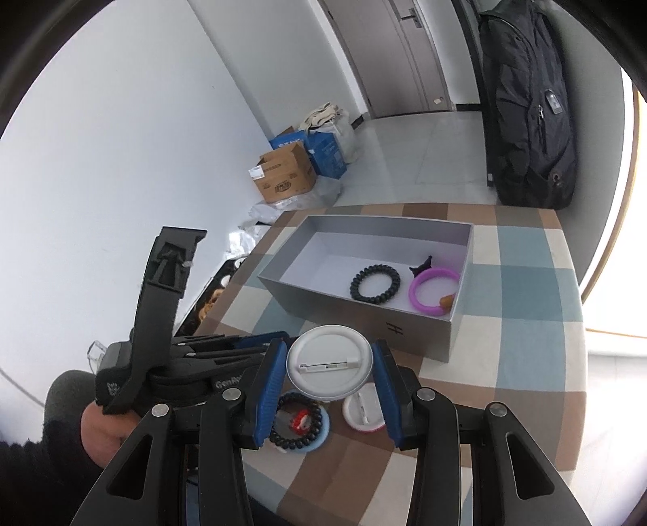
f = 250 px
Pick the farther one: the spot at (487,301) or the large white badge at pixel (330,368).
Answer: The spot at (487,301), it's more distant.
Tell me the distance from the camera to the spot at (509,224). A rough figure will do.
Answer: Its depth is about 24 centimetres.
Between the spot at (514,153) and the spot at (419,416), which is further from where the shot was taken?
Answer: The farther one is the spot at (514,153).
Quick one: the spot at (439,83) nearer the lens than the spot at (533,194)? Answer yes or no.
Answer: No
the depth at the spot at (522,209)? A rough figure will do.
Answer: Roughly 24 centimetres from the viewpoint.
